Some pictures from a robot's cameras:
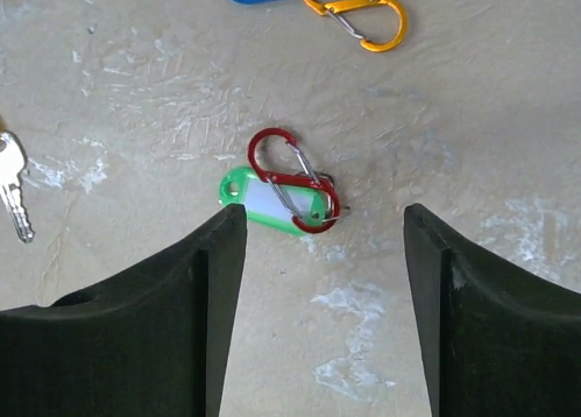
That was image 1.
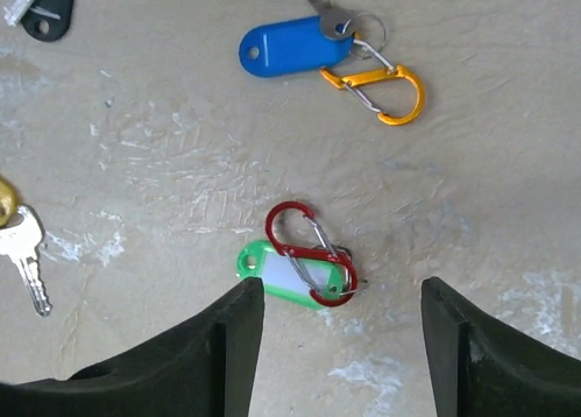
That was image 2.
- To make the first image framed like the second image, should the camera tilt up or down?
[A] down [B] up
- B
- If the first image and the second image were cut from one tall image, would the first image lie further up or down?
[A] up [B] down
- B
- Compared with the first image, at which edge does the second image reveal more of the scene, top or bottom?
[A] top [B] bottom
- A
